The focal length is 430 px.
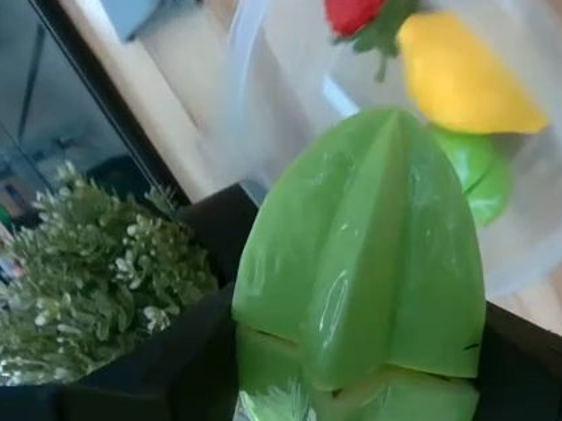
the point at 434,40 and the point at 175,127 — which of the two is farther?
the point at 175,127

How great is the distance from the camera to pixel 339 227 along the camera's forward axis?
78 mm

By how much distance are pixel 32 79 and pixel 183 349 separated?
305.9 centimetres

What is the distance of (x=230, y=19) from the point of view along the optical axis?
0.277 meters

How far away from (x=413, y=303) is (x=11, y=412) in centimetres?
6.2

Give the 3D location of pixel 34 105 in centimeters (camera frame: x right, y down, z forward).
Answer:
(-160.6, -68.0, 287.6)

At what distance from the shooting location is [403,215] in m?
0.076

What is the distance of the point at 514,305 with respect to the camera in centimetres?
24.4

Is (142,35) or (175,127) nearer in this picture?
(142,35)

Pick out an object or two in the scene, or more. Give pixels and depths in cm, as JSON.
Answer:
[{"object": "green ridged toy fruit", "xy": [365, 269], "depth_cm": 7.4}, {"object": "red strawberry", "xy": [357, 1], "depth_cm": 17.0}]

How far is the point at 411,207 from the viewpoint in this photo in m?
0.077

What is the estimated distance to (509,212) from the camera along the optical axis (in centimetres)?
18.0

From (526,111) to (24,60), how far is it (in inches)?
121.75

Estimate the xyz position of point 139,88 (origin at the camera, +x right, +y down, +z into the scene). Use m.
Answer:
(-0.131, -0.113, 0.409)

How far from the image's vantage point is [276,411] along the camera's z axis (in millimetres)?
85

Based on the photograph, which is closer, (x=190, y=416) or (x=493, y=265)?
(x=190, y=416)

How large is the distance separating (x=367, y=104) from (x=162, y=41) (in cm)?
18.9

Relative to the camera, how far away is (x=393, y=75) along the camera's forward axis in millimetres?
216
